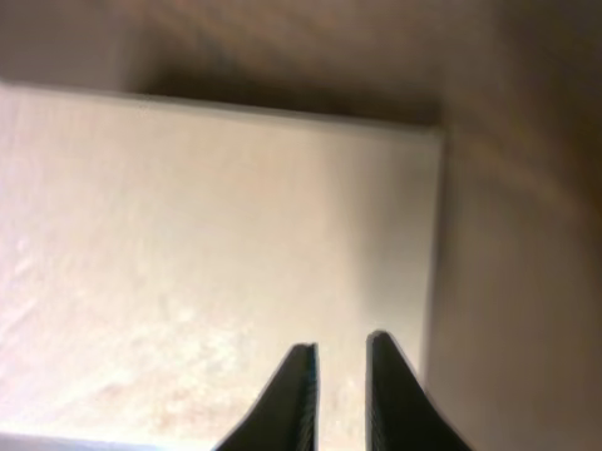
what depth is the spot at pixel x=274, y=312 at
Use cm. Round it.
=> 18cm
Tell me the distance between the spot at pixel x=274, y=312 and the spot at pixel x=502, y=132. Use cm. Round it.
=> 20cm
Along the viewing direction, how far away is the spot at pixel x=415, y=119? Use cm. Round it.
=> 27cm
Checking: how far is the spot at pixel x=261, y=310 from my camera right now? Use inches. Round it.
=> 7in
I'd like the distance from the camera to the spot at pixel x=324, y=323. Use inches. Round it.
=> 7in
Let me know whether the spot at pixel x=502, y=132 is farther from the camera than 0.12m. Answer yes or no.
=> yes
